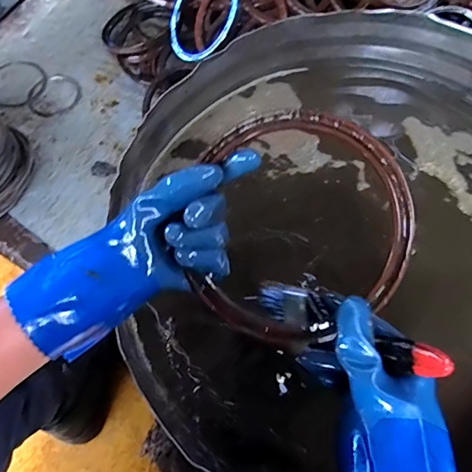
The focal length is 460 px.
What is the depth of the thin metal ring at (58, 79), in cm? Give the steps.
Edges: (28, 95), (82, 95)
Actual span: about 12.1 cm
Span in pixels = 82 - 28 = 54 px
Depth = focal length * actual span / span in pixels = 460 * 12.1 / 54 = 103.1 cm
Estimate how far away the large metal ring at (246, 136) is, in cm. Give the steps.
Edges: (295, 110), (295, 347)
Actual span: about 20.0 cm
Span in pixels = 347 - 110 = 237 px
Depth = focal length * actual span / span in pixels = 460 * 20.0 / 237 = 38.8 cm
